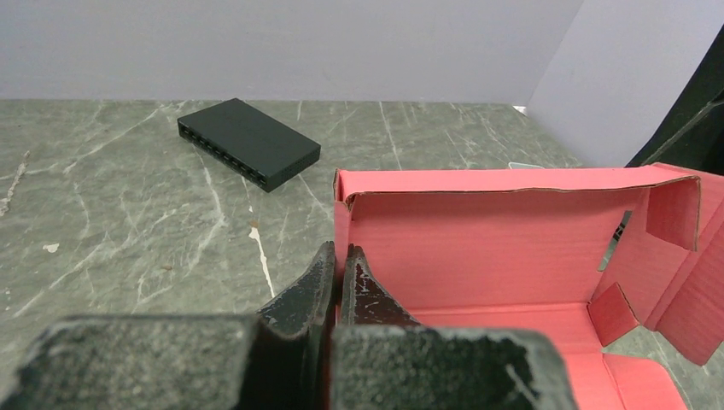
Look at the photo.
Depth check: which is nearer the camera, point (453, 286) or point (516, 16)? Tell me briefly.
Of point (453, 286) and point (516, 16), the lower depth value goes to point (453, 286).
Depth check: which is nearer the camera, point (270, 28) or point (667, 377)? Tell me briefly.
Of point (270, 28) and point (667, 377), the lower depth value goes to point (667, 377).
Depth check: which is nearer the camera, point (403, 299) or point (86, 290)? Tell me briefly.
Of point (403, 299) and point (86, 290), the lower depth value goes to point (403, 299).
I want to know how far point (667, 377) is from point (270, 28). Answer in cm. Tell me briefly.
The segment joining point (667, 377) and point (270, 28) has a length of 56.9 centimeters.
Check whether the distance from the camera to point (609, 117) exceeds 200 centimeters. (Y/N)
N
